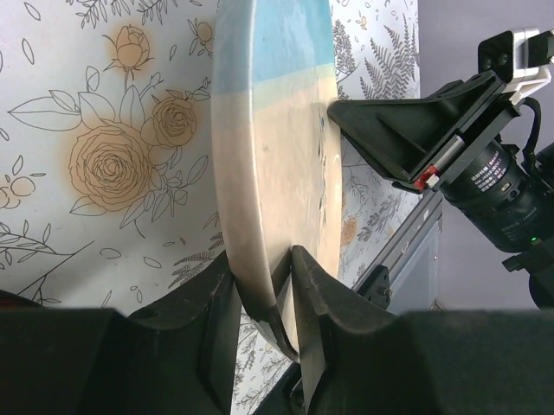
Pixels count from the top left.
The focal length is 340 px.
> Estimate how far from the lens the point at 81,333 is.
Around 32 millimetres.
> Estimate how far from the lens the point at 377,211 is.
Around 386 millimetres.
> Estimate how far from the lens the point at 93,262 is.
Around 164 millimetres.
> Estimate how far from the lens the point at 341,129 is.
Around 286 millimetres.
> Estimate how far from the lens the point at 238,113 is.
Around 94 millimetres.
